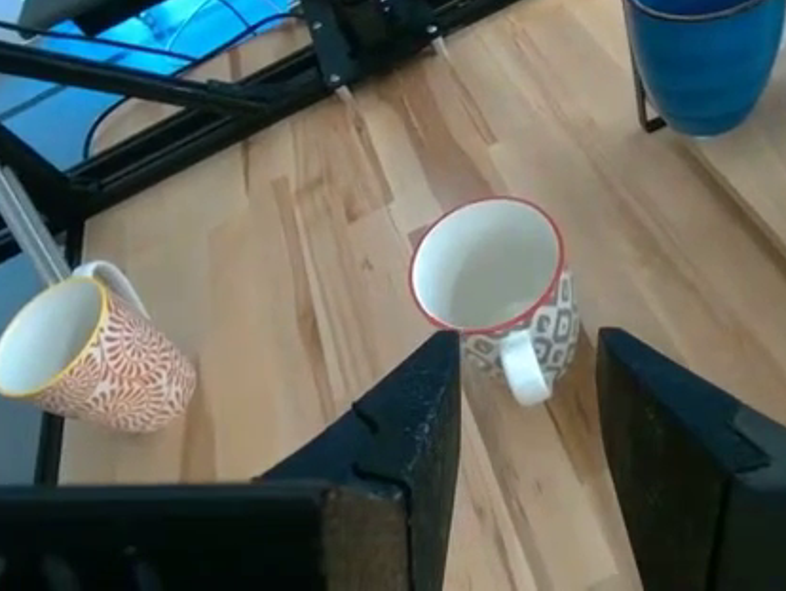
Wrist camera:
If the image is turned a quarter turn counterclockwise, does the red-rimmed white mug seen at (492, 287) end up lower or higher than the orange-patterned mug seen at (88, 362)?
Higher.
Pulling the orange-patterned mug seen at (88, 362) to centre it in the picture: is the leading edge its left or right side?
Right.
